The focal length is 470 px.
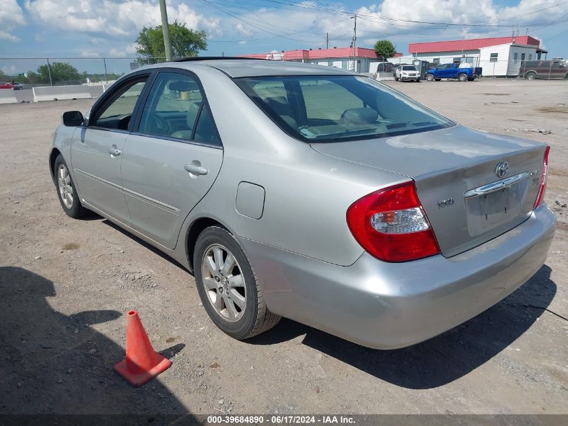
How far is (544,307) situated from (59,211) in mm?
5289

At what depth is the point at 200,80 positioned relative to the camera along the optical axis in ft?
10.6

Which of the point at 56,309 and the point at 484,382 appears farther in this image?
the point at 56,309

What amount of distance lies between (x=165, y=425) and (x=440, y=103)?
67.7 ft

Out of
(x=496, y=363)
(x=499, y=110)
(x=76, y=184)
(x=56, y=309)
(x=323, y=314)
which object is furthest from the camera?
(x=499, y=110)

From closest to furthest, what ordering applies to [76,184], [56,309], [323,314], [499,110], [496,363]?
[323,314] < [496,363] < [56,309] < [76,184] < [499,110]

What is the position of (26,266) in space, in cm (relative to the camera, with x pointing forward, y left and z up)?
(423, 234, -48)

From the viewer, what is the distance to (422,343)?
3.02 m

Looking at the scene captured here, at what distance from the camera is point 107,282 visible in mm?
3896

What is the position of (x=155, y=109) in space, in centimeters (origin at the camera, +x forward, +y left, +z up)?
(369, 102, 82)

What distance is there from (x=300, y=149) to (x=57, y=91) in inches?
1164

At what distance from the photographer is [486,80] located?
5127 centimetres

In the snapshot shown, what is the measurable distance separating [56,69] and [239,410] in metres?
32.5

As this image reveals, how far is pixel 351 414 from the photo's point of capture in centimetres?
242

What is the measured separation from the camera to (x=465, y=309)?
235 cm

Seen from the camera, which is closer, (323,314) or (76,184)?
(323,314)

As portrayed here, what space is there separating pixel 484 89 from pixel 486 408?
32.9m

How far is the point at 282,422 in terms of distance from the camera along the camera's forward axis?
238cm

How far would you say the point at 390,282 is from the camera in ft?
6.96

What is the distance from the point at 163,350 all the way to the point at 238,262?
79 centimetres

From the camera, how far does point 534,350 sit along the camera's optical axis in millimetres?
2930

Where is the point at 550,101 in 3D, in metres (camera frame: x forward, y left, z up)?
(20.51, -11.76, 4.89)

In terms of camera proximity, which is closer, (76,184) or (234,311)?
(234,311)
